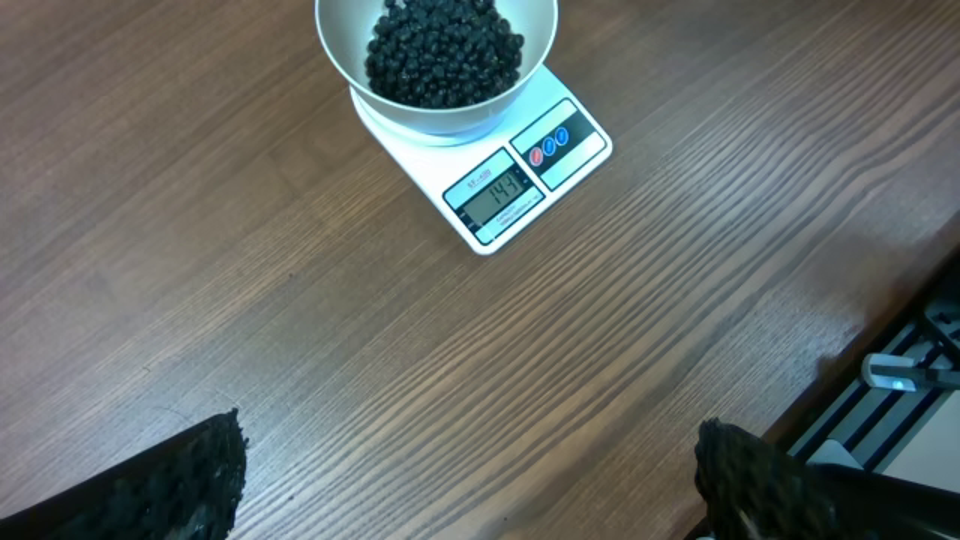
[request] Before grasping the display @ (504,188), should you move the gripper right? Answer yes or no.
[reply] yes
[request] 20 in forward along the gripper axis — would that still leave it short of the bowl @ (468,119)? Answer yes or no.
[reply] no
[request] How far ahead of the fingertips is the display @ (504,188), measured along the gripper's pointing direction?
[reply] approx. 31.4 cm
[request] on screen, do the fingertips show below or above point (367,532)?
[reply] above
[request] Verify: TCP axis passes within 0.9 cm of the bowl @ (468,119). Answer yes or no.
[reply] no
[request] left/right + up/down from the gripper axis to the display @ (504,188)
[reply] right: 1.8 cm, down: 4.2 cm
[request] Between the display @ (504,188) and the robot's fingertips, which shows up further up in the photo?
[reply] the display @ (504,188)
